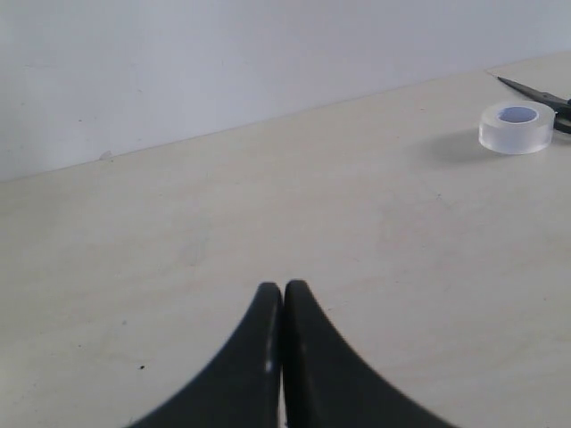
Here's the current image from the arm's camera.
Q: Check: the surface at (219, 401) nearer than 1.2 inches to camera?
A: no
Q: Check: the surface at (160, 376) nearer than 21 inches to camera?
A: yes
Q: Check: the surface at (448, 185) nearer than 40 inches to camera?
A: yes
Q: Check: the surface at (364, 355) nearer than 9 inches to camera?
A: no
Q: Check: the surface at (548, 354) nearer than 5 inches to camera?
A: no
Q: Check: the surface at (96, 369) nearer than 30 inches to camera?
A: yes
